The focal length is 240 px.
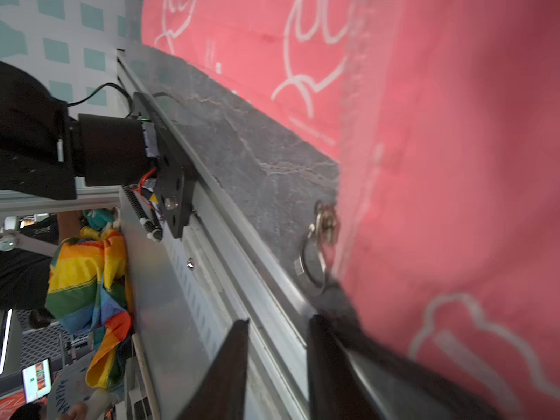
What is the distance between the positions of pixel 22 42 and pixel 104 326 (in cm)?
52.3

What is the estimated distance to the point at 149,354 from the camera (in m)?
0.420

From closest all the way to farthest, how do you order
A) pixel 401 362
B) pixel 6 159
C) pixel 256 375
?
pixel 401 362 < pixel 256 375 < pixel 6 159

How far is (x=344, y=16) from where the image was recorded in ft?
0.208

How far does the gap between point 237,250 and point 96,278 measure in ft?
1.773

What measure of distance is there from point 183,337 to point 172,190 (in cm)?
14.8

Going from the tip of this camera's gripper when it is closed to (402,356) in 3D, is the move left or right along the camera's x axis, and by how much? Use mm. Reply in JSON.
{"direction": "right", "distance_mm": 37}

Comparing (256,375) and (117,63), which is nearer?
(256,375)

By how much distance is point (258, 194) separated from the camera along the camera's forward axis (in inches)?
4.80

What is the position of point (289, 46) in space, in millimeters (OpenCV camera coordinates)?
(4, -56, 84)

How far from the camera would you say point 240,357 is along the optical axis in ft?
0.253

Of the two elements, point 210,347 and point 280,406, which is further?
point 210,347

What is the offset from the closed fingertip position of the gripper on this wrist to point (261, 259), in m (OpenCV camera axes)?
(-0.009, -0.024, 0.028)

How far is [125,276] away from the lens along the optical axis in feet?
1.717

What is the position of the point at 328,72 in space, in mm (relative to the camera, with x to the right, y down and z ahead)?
(15, -40, 73)

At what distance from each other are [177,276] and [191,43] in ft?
0.637

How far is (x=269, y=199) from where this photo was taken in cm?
11.5

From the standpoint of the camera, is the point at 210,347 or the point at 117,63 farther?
the point at 117,63

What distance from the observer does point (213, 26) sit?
4.84 inches

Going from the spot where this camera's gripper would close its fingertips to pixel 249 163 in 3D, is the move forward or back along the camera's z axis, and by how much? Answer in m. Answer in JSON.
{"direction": "forward", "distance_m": 0.029}

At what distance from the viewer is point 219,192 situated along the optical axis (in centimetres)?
15.6

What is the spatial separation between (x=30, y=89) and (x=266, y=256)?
218mm

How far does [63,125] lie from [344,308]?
0.232 metres

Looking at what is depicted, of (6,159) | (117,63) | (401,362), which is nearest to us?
(401,362)

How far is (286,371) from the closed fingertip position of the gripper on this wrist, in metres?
0.031

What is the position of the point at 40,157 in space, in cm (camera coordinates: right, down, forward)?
(-17.4, -3.5, 16.6)

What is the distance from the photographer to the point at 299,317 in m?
0.106
